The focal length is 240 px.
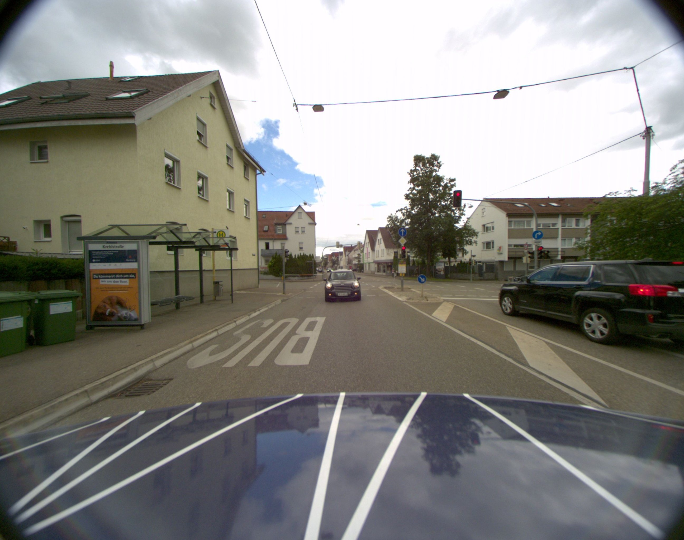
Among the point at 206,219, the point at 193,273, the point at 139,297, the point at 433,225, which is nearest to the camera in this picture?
the point at 139,297

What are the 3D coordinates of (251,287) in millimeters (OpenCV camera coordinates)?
(-7051, 1168, 18424)

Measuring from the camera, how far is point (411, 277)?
4193 cm

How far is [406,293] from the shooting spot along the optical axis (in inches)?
640

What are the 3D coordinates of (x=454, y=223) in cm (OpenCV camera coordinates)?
(1575, -690, 3415)

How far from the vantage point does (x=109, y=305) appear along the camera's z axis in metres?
5.66

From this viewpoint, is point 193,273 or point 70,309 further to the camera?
point 193,273

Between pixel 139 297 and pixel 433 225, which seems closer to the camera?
pixel 139 297

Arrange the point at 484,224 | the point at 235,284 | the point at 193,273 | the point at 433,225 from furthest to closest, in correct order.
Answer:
the point at 484,224 → the point at 433,225 → the point at 235,284 → the point at 193,273

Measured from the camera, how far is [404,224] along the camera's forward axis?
3438 centimetres

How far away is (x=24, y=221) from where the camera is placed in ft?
30.8

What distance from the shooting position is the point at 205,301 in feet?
38.9

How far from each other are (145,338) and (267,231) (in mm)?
39537

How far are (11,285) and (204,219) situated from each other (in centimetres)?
801

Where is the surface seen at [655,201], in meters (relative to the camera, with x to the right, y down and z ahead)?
(12.14, -2.79, 9.35)

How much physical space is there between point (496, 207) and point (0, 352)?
4547 cm

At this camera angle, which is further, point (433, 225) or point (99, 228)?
point (433, 225)

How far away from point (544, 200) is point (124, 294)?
52.2m

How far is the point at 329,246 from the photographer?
38.6m

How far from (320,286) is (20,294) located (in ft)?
61.1

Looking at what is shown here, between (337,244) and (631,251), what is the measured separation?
30.9 metres

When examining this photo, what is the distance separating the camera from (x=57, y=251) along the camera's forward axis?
9.34 metres

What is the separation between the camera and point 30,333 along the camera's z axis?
4.57 metres
